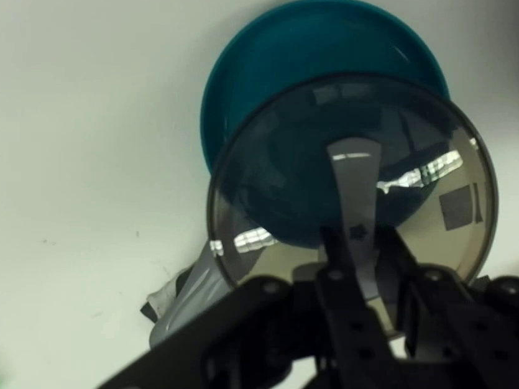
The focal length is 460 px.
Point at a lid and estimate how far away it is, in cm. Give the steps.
Pixel: (357, 155)
Edge pixels: (215, 169), (496, 200)
Size in pixels = √((496 - 215)² + (200 - 169)²) = 283 px
Real size ≈ 10.8 cm
Distance = focal length · real size / size in pixels = 460 · 10.8 / 283 = 17.6 cm
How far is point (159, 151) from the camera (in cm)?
24.8
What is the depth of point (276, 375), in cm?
12.1
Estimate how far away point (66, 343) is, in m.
0.293
